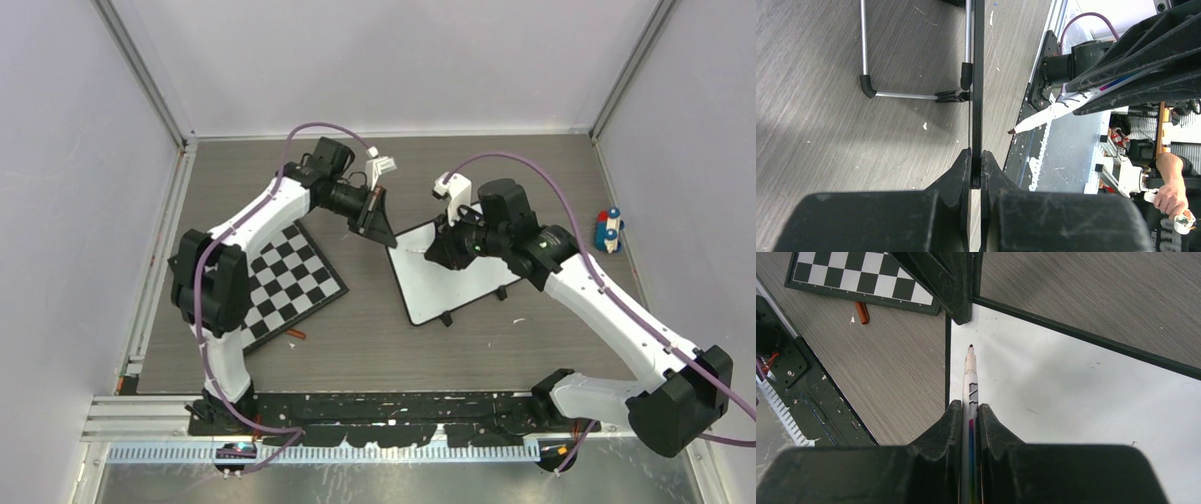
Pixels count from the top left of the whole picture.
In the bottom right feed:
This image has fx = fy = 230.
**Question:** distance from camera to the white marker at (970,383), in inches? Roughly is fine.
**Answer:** 6 inches

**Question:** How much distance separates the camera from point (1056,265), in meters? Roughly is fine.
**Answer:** 0.34 meters

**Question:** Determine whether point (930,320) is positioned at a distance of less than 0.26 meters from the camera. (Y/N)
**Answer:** N

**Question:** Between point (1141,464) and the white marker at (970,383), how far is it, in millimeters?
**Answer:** 114 millimeters

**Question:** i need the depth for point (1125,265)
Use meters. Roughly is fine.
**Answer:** 0.32 meters

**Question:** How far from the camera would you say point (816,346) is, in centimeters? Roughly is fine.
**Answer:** 42 centimeters

